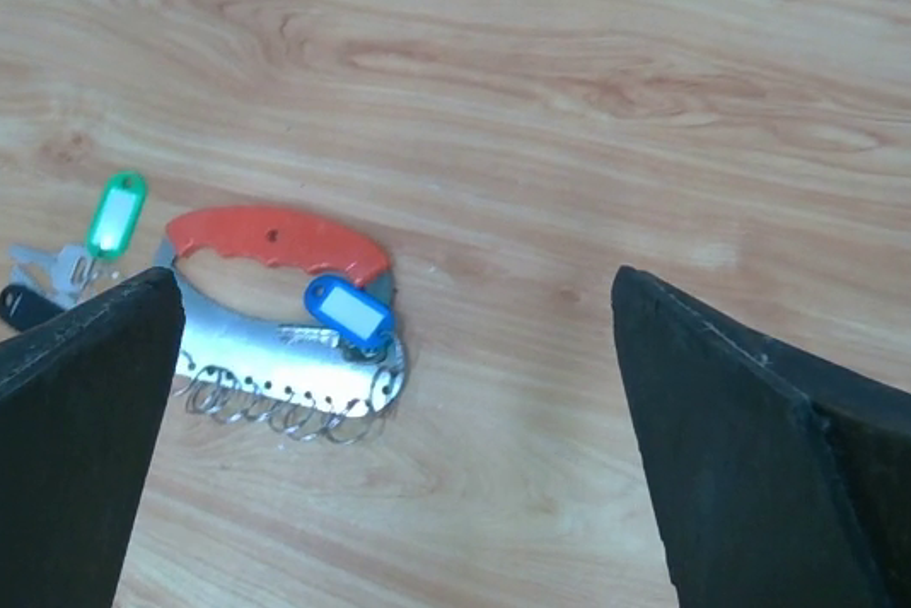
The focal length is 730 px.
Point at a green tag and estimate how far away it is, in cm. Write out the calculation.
Pixel: (125, 192)
Opposite edges: (101, 258), (132, 173)
Apparent size = √((132 − 101)² + (258 − 173)²) = 90 px
Real size ≈ 4.7 cm
Depth = focal length × real size / apparent size = 730 × 4.7 / 90 = 38.1 cm
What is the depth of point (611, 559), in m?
0.295
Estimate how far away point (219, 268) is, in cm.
36.5
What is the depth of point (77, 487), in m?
0.102
